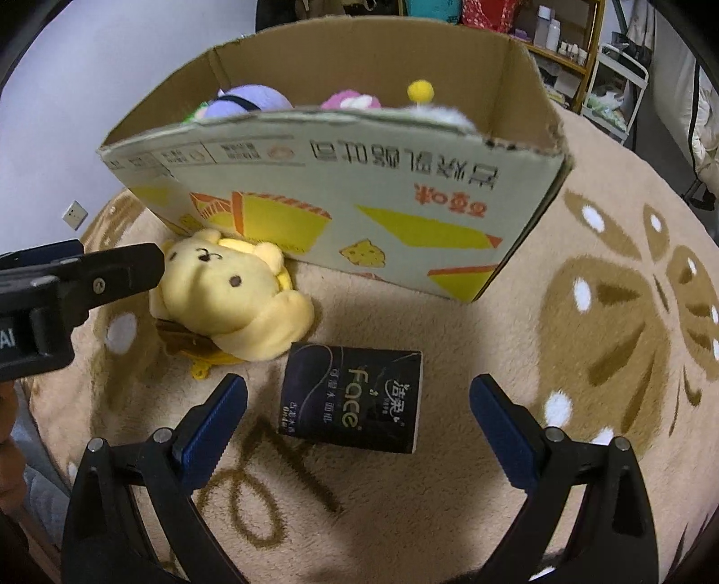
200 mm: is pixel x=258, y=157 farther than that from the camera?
no
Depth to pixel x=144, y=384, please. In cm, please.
14.5 cm
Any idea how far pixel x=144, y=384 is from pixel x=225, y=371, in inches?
2.9 in
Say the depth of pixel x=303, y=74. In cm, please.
17.0 cm
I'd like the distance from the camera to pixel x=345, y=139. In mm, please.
70 mm
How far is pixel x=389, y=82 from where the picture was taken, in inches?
6.3 in
